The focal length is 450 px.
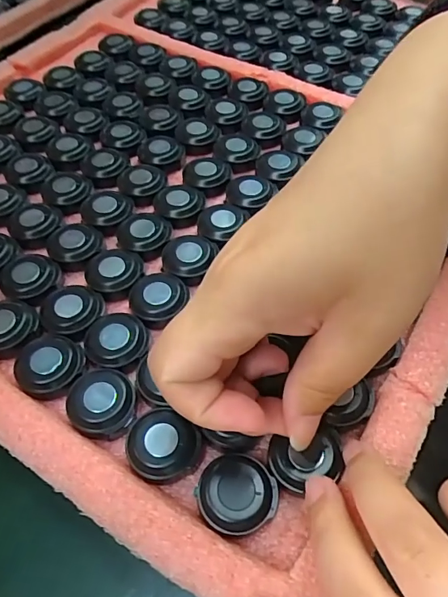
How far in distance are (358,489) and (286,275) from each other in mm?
76

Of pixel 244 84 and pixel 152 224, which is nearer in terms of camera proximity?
pixel 152 224

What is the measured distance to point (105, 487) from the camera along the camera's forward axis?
6.73 inches

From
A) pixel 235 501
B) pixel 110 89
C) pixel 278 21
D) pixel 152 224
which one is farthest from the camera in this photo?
pixel 278 21

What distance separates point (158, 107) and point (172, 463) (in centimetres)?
24.9

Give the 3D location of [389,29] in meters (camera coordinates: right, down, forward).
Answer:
(0.139, -0.226, 0.378)

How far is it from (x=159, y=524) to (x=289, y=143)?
0.780 feet

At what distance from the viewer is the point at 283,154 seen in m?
0.287

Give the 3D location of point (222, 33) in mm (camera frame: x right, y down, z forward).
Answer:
(-1, -225, 381)

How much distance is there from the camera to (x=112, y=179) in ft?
0.929

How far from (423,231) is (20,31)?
43.9 centimetres

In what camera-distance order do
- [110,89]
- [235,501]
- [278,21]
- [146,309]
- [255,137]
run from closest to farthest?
[235,501] → [146,309] → [255,137] → [110,89] → [278,21]

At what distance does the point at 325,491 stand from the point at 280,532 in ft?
0.095

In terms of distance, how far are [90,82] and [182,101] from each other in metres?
0.075

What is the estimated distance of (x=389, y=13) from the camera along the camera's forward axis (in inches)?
15.52

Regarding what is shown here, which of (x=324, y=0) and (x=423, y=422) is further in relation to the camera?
(x=324, y=0)

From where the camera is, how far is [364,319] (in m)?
0.138

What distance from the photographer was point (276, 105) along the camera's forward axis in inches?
12.59

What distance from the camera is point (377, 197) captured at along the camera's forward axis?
0.434 ft

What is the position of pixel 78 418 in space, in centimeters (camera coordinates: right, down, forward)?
(-6.2, 5.1, 19.1)

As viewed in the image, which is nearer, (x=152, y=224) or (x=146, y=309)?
(x=146, y=309)

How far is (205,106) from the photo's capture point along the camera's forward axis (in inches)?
12.72

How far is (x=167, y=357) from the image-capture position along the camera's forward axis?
0.146 metres
